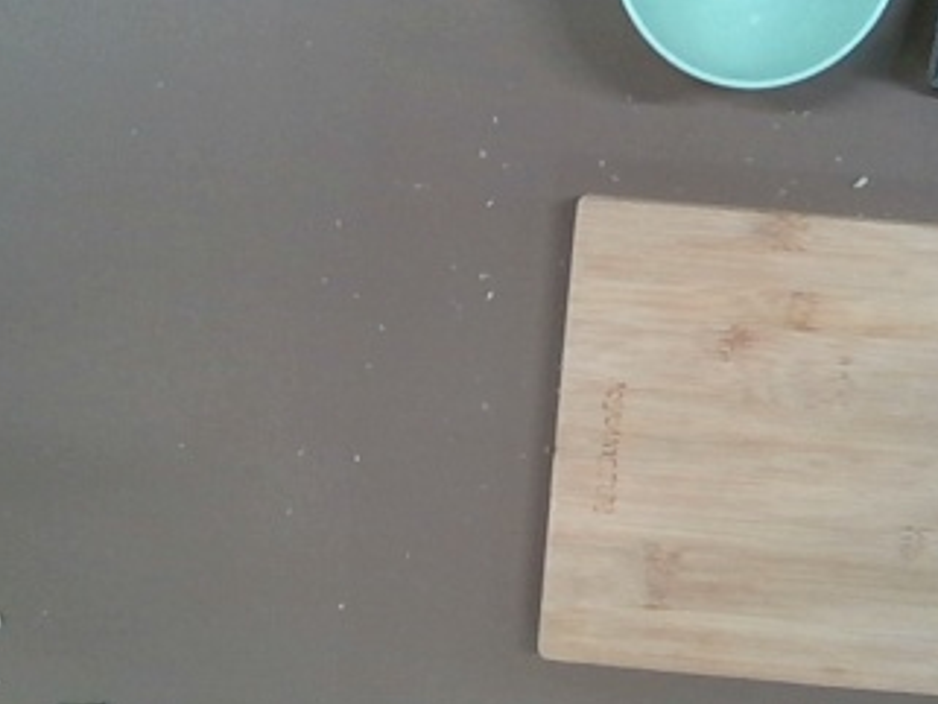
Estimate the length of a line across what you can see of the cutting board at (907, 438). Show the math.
Physical span ≈ 23.6 cm
Endpoints: (885, 689), (927, 227)
Span in pixels = sqrt((927 - 885)^2 + (689 - 227)^2) = 464 px
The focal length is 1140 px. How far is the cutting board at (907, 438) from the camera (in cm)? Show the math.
Distance = focal length * physical span / span in pixels = 1140 * 23.6 / 464 = 58.0 cm
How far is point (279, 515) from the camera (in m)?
0.582
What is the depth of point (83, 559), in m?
0.593
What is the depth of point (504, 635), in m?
0.590
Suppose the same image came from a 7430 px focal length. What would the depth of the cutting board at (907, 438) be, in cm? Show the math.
Distance = focal length * physical span / span in pixels = 7430 * 23.6 / 464 = 377.9 cm
